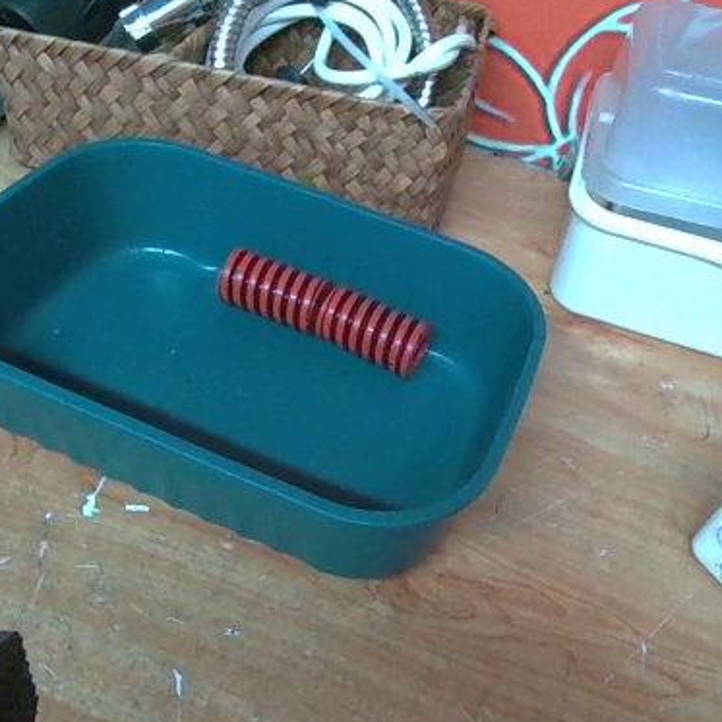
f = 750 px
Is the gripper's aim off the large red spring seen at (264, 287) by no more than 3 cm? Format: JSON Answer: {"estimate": false}
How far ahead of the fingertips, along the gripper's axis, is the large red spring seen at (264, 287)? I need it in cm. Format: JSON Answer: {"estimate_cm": 28.4}
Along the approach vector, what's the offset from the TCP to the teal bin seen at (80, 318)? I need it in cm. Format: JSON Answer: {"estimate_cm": 27.6}
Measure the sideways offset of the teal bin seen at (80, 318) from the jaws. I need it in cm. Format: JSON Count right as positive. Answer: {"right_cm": -15.3}
